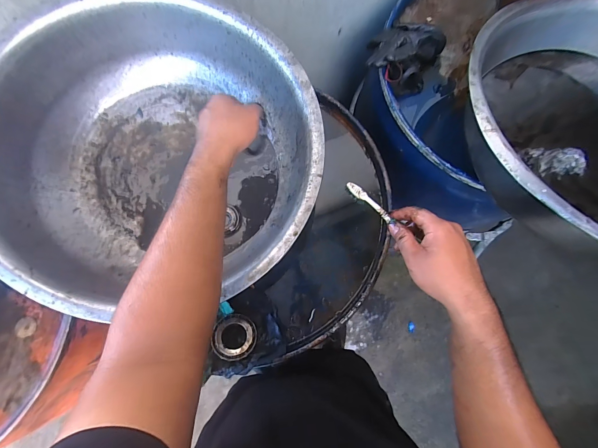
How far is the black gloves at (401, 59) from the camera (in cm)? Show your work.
Opposite edges: (367, 45), (445, 45)
Physical span ≈ 15.6 cm
Span in the image = 445 - 367 = 78 px
Focal length ≈ 300 px
Depth = focal length × physical span / span in the image = 300 × 15.6 / 78 = 60.0 cm
